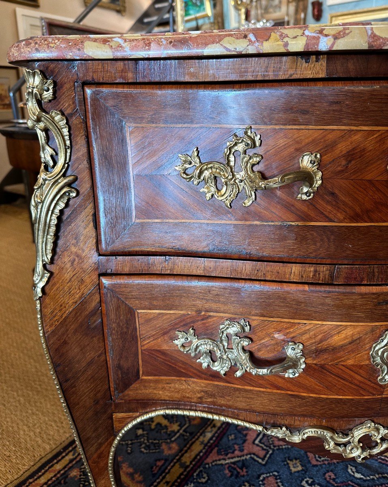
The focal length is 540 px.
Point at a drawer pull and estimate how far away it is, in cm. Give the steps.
Location: (246, 172)
Edges: (175, 168), (321, 175)
Size in pixels = sqrt((321 - 175)^2 + (175 - 168)^2) = 146 px
Real size: about 19.0 cm
Distance = focal length * real size / size in pixels = 540 * 19.0 / 146 = 70.3 cm
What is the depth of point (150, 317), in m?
0.796
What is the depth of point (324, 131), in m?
0.678
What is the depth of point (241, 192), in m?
0.716
